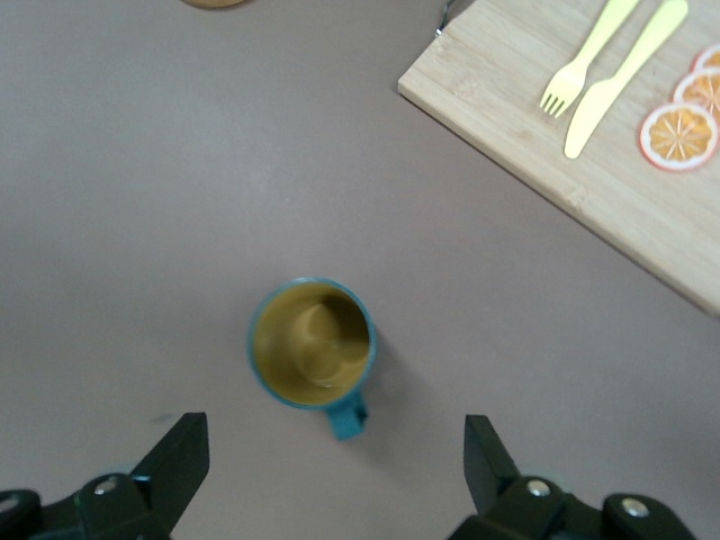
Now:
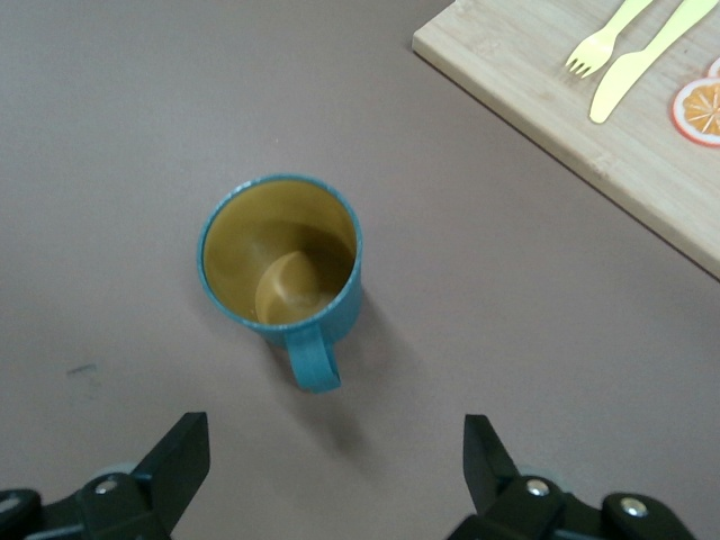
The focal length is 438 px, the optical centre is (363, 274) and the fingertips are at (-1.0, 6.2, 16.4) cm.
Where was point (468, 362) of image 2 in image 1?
[471, 382]
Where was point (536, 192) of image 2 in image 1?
[520, 226]
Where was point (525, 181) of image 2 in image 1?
[510, 216]
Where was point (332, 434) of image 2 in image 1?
[364, 450]
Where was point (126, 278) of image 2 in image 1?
[183, 342]
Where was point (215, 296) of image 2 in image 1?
[265, 381]
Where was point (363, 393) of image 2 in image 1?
[386, 416]
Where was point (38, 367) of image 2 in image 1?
[129, 418]
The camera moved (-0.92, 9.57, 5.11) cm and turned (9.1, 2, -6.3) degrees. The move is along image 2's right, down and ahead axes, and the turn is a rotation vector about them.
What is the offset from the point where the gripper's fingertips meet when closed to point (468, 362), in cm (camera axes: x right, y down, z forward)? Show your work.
Same point in image 1: (471, 382)
Lens distortion: small
Without the rotation = (471, 382) rotated by (-9.1, -2, 6.3) degrees = (443, 469)
Disparity in y = 469 - 362 = 107 px
Pixels from centre = 469 - 274 = 195 px
Depth = (focal length * move down - pixels from centre * move ahead) / disparity = (438 * 9.57 - 195 * 5.11) / 107 = (4191.66 - 996.45) / 107 = 3195.21 / 107 = 29.9 cm
Right of the camera = (x - centre x) * depth / focal length = (468 - 363) * 29.9 / 438 = 7.2 cm
Down from the camera = (y - centre y) * depth / focal length = (362 - 274) * 29.9 / 438 = 6.0 cm
Offset = (right, down, depth) - fingertips = (7.2, 6.0, 29.9) - (-1.0, 6.2, 16.4) = (8.2, -0.2, 13.5) cm
Is that point where the fingertips would close? no
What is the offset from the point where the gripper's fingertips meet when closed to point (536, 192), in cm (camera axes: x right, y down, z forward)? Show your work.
Same point in image 1: (520, 226)
Lens distortion: small
Without the rotation = (520, 226) rotated by (-9.1, -2, 6.3) degrees = (503, 312)
Disparity in y = 312 - 192 = 120 px
Pixels from centre = 312 - 274 = 38 px
Depth = (focal length * move down - pixels from centre * move ahead) / disparity = (438 * 9.57 - 38 * 5.11) / 120 = (4191.66 - 194.18) / 120 = 3997.48 / 120 = 33.3 cm
Right of the camera = (x - centre x) * depth / focal length = (536 - 363) * 33.3 / 438 = 13.2 cm
Down from the camera = (y - centre y) * depth / focal length = (192 - 274) * 33.3 / 438 = -6.2 cm
Offset = (right, down, depth) - fingertips = (13.2, -6.2, 33.3) - (-1.0, 6.2, 16.4) = (14.2, -12.4, 16.9) cm
Is that point where the fingertips would close? no
